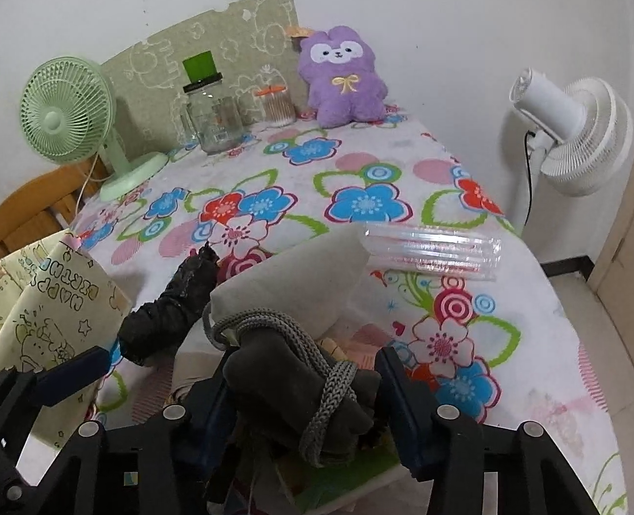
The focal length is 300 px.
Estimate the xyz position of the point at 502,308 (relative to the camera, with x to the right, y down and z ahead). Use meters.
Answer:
(0.123, 0.032, 0.170)

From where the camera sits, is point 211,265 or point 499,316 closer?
point 499,316

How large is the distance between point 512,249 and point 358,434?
201mm

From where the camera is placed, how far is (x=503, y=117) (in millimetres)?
577

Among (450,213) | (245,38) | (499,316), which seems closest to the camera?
(499,316)

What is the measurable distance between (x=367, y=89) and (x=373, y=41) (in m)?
0.172

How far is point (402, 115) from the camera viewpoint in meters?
0.472

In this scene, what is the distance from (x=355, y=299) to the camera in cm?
20.1

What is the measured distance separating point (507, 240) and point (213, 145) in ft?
1.550

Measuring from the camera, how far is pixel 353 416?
0.261ft

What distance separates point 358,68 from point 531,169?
410 mm

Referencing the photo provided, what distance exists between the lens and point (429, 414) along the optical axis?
74 mm

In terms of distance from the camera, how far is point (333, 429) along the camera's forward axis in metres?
0.078

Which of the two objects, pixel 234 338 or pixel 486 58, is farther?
pixel 486 58

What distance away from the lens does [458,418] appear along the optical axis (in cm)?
6.8

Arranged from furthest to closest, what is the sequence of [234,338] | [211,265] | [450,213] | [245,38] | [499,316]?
[245,38] → [450,213] → [211,265] → [499,316] → [234,338]

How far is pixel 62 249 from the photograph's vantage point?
167 mm

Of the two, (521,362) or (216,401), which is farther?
(521,362)

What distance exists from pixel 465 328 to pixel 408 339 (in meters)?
0.038

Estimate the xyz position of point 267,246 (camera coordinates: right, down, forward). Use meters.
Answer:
(-0.043, -0.010, 0.264)

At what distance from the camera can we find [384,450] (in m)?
0.099

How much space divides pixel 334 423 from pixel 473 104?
72.7 centimetres

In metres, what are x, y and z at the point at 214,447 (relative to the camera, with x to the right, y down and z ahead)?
(-0.028, 0.052, 0.067)
